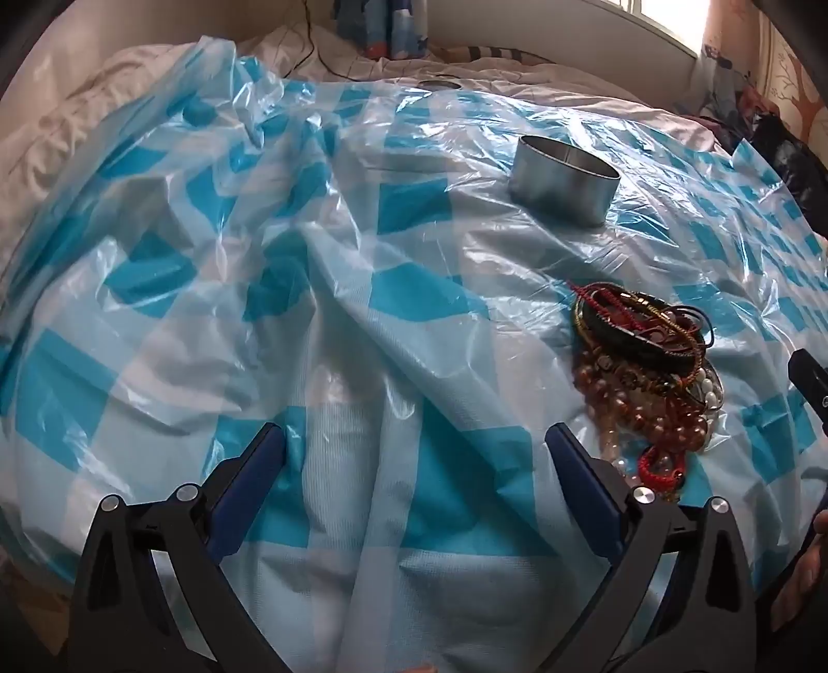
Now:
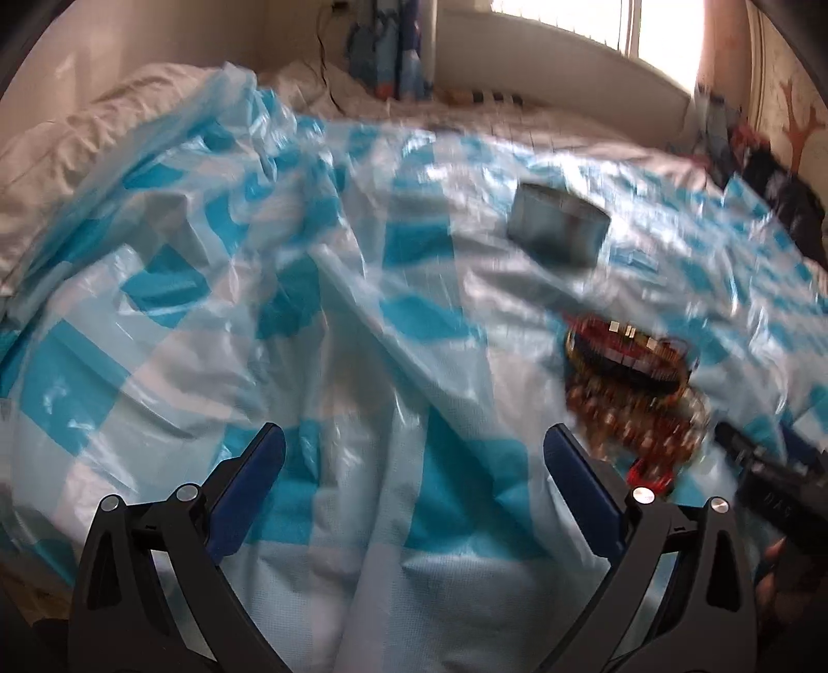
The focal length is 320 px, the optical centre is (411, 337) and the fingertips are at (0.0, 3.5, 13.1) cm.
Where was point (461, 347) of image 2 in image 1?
[458, 325]
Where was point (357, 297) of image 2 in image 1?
[345, 282]
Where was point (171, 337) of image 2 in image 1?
[158, 329]
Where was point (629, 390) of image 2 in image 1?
[640, 369]
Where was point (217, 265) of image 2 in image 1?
[202, 245]
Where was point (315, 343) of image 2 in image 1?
[304, 323]
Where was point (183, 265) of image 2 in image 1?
[167, 250]
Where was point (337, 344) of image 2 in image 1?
[326, 326]
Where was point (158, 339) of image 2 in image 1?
[145, 332]
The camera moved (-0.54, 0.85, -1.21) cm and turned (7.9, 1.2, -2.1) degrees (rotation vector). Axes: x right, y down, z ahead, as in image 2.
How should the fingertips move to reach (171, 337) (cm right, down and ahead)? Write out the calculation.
Same point in image 1: (158, 329)
Lens distortion: too large to triangulate
Depth by eye ~ 14.7 cm
Right of the camera ~ -14.0 cm
Down from the camera ~ 0.0 cm
Offset = (right, down, depth) - fingertips = (-14.0, 0.0, 14.7) - (0.0, 3.5, 13.1) = (-14.0, -3.5, 1.6) cm
Would the fingertips close on that exact spot? no
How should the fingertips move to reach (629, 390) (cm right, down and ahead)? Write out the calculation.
Same point in image 1: (640, 369)
Lens distortion: too large to triangulate
Depth by eye ~ 13.5 cm
Right of the camera ~ 11.2 cm
Down from the camera ~ 2.7 cm
Offset = (right, down, depth) - fingertips = (11.2, 2.7, 13.5) - (0.0, 3.5, 13.1) = (11.2, -0.8, 0.4) cm
Would the fingertips close on that exact spot? no
